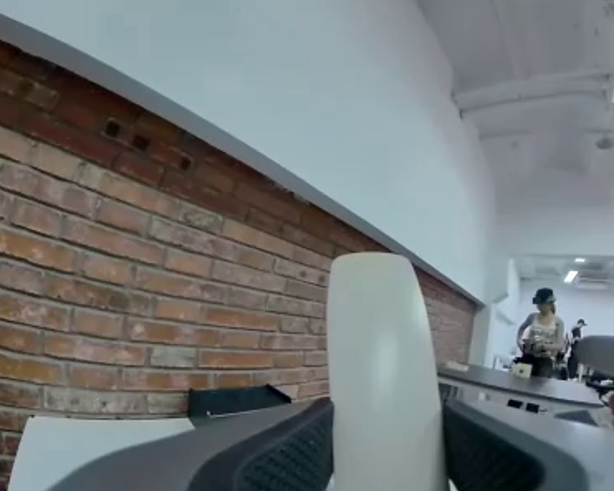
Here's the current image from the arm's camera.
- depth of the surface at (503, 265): 8 ft
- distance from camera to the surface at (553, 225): 7 ft
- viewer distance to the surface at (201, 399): 2 ft
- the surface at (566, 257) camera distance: 6 ft
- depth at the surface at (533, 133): 6 ft
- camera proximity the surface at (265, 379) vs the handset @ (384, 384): The handset @ (384, 384)
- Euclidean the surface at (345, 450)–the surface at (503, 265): 11 ft
